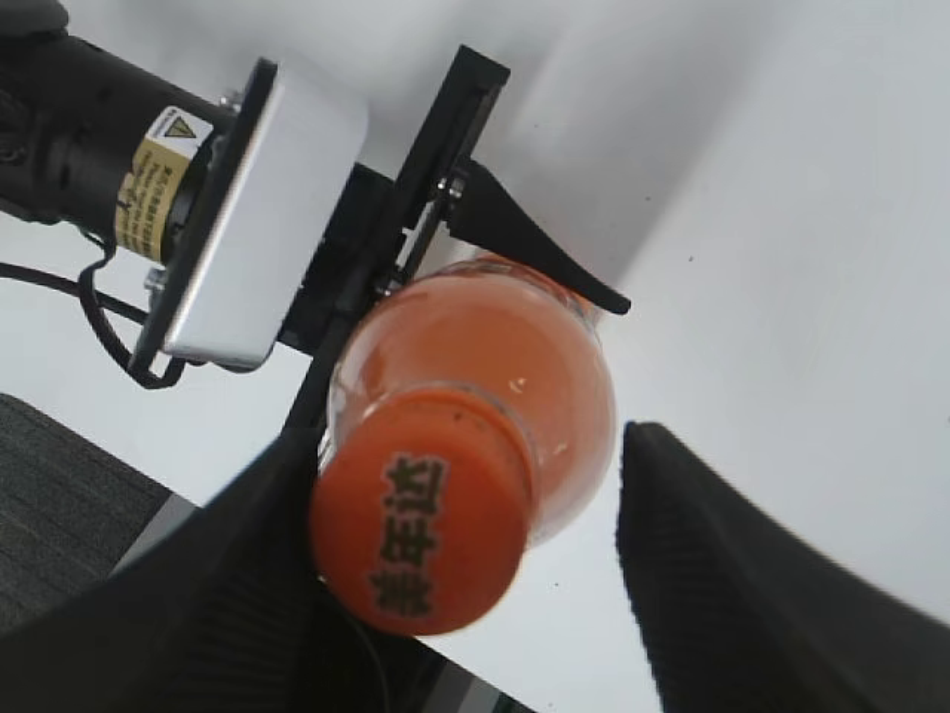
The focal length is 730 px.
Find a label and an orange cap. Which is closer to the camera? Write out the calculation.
Label: at (166, 152), depth ≈ 22.5 cm
Orange cap: at (423, 504), depth ≈ 9.7 cm
Compare the depths: 9.7 < 22.5
Closer: orange cap
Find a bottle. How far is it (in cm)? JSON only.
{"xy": [469, 407], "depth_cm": 10.4}
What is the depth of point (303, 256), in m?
0.17
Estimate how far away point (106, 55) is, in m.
0.24
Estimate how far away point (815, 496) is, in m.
0.33
